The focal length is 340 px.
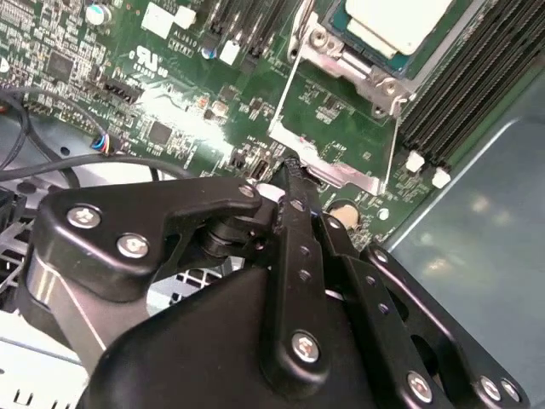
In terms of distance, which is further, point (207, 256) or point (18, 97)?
point (18, 97)

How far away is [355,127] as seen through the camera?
0.193 meters

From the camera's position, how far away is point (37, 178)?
220 millimetres

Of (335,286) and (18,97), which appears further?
(18,97)

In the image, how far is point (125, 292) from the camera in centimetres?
6.7

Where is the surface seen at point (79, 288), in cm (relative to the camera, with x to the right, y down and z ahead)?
(-3.8, 1.7, 6.6)

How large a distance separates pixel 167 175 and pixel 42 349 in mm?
115

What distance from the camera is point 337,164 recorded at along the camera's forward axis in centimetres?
20.1

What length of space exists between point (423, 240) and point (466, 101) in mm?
83

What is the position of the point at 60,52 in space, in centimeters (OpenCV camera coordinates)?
(-10.7, -7.6, 16.9)

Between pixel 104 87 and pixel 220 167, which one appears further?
pixel 220 167

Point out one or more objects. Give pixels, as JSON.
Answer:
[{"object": "cpu cover", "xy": [310, 155]}]

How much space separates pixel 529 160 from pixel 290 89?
0.412 ft

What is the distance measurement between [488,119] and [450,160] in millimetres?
30

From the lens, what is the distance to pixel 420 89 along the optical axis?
18.2 cm

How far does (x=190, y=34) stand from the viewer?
0.167 metres

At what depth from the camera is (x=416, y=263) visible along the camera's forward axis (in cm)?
20.2

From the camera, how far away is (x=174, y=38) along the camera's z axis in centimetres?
16.8
